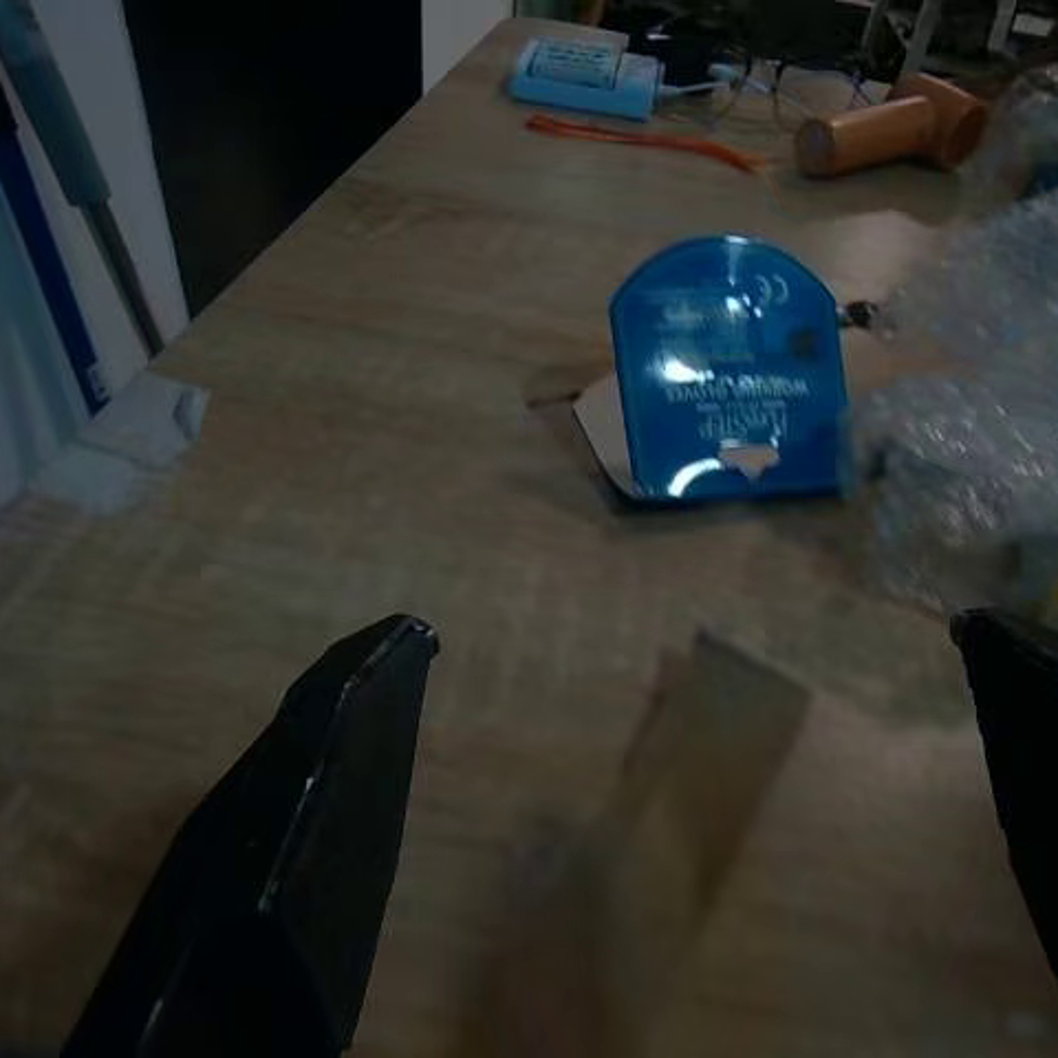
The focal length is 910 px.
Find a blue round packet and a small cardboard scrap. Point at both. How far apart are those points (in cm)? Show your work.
Blue round packet: at (728, 380), depth ≈ 26.3 cm
Small cardboard scrap: at (704, 730), depth ≈ 19.9 cm
Offset in the image plane ≈ 8.8 cm
Depth offset = 26.3 - 19.9 = 6.4 cm
Total distance = √(offset in the image plane² + depth offset²) = √(8.8² + 6.4²) = 10.9 cm
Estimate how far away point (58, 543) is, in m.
0.212
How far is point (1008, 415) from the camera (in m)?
0.245
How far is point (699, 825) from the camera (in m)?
0.182
